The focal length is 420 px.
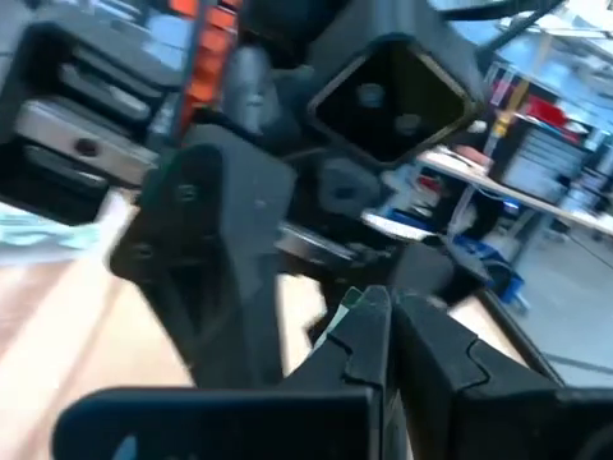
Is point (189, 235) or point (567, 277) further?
point (567, 277)

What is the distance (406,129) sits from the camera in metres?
0.146

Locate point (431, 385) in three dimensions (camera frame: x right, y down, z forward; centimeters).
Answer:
(2.1, 2.6, 6.8)

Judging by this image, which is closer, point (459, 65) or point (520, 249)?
point (459, 65)

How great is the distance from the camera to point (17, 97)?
124mm

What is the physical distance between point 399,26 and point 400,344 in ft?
0.308

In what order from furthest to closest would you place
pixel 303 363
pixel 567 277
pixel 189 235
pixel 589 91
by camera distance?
pixel 589 91 → pixel 567 277 → pixel 189 235 → pixel 303 363

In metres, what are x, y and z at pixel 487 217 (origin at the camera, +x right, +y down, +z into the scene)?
(1.311, -0.088, 2.866)

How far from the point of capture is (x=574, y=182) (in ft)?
7.483

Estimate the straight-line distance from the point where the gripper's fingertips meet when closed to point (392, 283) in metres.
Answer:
0.039

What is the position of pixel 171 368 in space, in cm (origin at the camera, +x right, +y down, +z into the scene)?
(-10.3, 10.7, 32.8)

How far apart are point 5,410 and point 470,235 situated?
3.023m

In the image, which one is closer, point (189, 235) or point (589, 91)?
point (189, 235)

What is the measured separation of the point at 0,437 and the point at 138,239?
0.680 ft

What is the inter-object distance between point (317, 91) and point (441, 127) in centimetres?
4.6

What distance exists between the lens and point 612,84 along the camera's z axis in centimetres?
420.0

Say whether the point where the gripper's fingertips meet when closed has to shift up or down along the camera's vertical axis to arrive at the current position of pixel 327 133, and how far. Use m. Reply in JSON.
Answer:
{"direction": "up", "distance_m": 0.054}

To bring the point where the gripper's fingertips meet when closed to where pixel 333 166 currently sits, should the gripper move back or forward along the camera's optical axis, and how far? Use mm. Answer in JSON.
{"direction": "forward", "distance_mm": 48}

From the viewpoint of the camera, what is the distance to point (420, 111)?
0.140 m

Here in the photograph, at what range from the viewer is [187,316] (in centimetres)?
11.6

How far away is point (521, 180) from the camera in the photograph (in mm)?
2239

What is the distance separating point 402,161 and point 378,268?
42mm

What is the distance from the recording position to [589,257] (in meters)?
4.494

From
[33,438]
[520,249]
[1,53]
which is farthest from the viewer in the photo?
[520,249]

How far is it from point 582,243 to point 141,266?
5709 millimetres

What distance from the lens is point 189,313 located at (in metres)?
0.116

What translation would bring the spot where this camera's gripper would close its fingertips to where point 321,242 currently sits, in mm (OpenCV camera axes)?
(-15, -14, 52)
